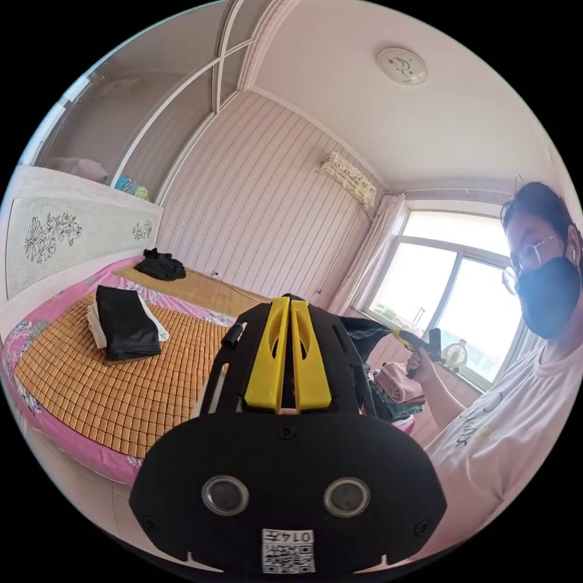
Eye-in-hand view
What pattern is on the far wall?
Vertical stripes
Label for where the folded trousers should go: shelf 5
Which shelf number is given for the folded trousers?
Shelf 5
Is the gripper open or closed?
Closed, or nearly so
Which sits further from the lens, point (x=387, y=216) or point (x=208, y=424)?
point (x=387, y=216)
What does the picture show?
A fisheye view of a bedroom with a yellow-jawed gripper in front, folded clothes on a bed, and a masked person by a window.
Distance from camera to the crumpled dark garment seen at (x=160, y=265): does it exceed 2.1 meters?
no
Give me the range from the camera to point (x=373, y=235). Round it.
2.2 meters
